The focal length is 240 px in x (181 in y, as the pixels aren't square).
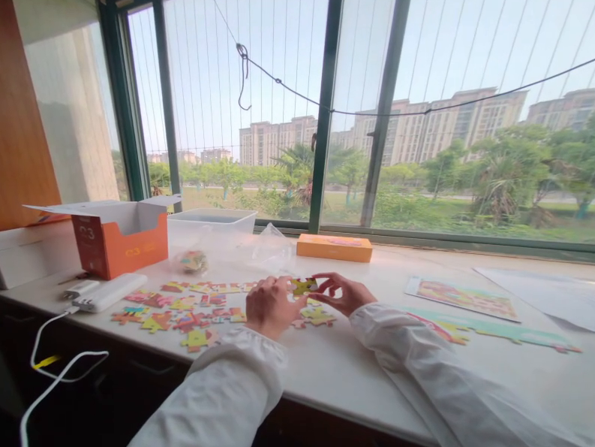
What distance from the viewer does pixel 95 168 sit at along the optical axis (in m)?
1.631

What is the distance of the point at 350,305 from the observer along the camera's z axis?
0.435 m

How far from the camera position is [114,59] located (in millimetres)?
850

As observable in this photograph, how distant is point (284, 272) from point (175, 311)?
0.314 m

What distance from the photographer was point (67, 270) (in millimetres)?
542

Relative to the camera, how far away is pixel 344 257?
79.0 cm

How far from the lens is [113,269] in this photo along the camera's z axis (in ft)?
1.719

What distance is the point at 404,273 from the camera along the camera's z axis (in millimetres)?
735

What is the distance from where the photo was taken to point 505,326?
0.525 m

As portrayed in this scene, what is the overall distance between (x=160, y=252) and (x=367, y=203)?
2.624 feet

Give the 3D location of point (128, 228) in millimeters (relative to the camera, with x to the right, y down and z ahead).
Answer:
(-534, 24, 665)

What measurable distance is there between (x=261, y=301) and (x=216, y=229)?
0.386 m

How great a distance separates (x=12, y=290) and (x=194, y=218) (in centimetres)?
68.4

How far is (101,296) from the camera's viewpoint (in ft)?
1.457

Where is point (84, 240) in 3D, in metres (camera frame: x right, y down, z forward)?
(-0.533, 0.057, 0.503)

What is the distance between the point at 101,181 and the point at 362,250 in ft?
6.500

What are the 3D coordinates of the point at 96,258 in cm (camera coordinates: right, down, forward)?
(-51.0, 12.1, 51.6)
